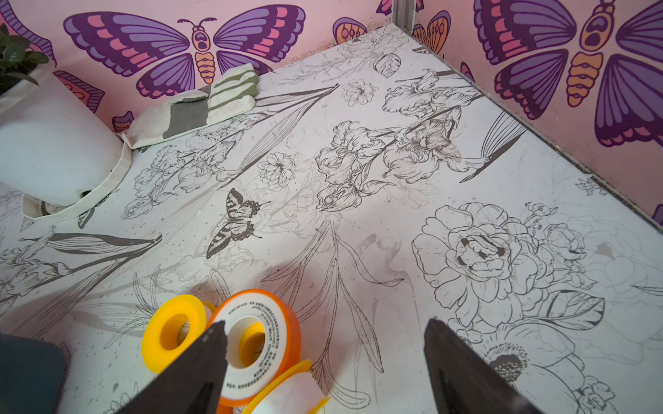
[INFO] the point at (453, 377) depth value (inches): 3
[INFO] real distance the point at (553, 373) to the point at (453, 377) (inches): 6
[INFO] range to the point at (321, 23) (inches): 18
